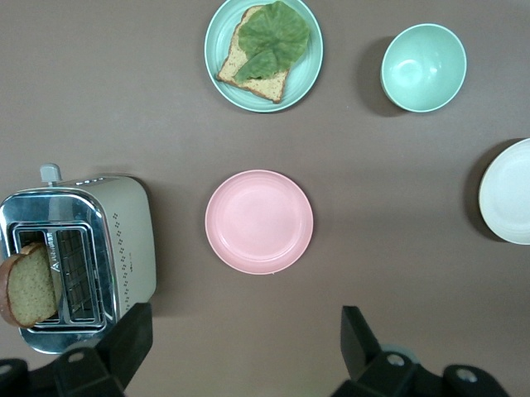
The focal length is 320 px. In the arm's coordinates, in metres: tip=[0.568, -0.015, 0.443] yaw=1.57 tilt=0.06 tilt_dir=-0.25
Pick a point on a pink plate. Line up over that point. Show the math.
Pink plate: pixel (258, 212)
Where the gripper would land: (265, 201)
Gap right in the picture ≈ -0.014 m
Gap up in the picture ≈ -0.022 m
Picture right, in the arm's axes = (cos(yaw), sin(yaw)) = (cos(1.57), sin(1.57)) = (0.001, 1.000)
Picture up, in the arm's axes = (-sin(yaw), cos(yaw)) = (-1.000, 0.001)
Move = gap right * picture right + gap up * picture up = -0.014 * (0.001, 1.000) + (-0.022) * (-1.000, 0.001) = (0.022, -0.014) m
Goal = tip + move = (0.568, -0.015) + (0.022, -0.014) = (0.590, -0.029) m
Length of the move = sqrt(0.022^2 + (-0.014)^2) = 0.026 m
Lined up before moving (within 0.02 m)? 0.026 >= 0.02, so no
